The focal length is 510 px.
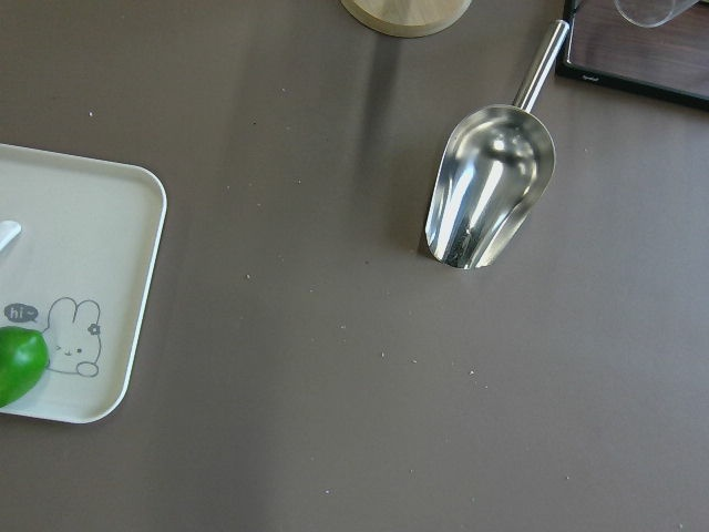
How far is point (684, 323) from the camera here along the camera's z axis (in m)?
0.483

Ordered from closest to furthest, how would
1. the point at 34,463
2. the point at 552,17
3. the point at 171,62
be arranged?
the point at 34,463 < the point at 171,62 < the point at 552,17

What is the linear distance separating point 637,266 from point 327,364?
30.9 centimetres

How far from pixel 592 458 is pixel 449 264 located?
0.699ft

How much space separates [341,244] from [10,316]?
29.0 cm

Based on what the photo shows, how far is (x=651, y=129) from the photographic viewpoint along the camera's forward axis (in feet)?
1.689

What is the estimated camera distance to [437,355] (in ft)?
1.508

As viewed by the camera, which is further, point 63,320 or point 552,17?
point 552,17

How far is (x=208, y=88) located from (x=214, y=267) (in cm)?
17.3

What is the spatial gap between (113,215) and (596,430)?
0.473 metres

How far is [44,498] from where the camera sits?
0.414m

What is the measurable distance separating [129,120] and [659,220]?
0.515 metres

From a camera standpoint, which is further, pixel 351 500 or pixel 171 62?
pixel 171 62

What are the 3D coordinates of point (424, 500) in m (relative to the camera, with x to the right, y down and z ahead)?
(0.059, 0.202, 0.437)

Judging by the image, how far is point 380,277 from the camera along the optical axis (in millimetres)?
468

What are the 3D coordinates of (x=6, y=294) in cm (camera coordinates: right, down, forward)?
(-30.0, 2.6, 43.8)

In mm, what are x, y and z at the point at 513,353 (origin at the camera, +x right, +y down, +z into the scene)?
(143, 81, 466)

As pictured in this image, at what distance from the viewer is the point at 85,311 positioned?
0.440 m

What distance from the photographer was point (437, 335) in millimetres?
463

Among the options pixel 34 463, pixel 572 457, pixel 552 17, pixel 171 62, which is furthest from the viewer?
pixel 552 17

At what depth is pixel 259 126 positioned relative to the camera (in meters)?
0.484

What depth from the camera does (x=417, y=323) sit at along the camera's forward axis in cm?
46.3

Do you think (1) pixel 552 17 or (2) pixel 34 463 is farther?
(1) pixel 552 17
